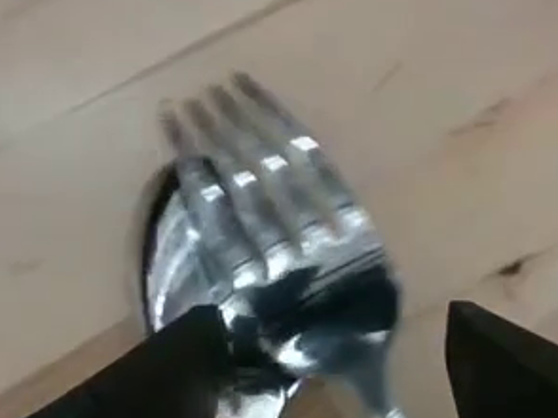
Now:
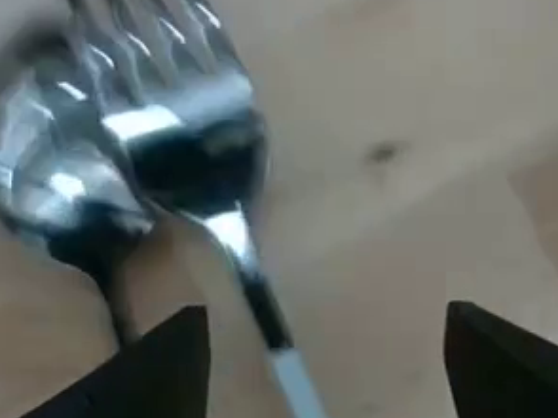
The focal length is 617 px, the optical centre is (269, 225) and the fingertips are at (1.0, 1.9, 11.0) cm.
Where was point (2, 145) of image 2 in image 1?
[156, 268]
